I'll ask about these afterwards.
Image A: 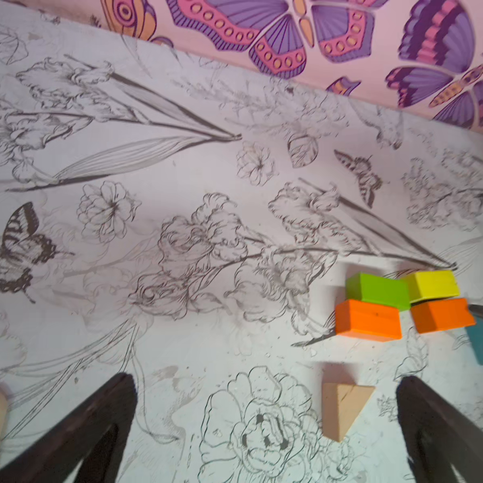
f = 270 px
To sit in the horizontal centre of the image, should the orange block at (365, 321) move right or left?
Left.
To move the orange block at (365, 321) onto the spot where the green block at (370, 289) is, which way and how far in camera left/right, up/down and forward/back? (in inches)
Right by 0.5 inches, up by 1.1 inches, forward by 0.7 inches.
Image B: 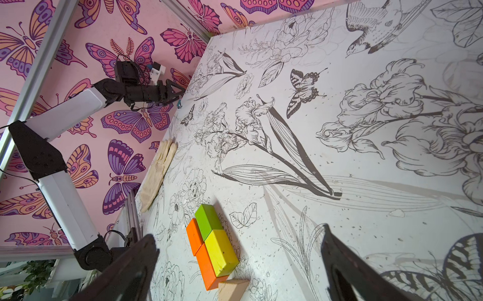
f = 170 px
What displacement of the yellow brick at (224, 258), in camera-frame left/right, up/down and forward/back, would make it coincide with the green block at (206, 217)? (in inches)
Left by 1.4 inches, up by 1.5 inches, forward by 2.3 inches.
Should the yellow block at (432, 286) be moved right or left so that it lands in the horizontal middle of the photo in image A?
Left.
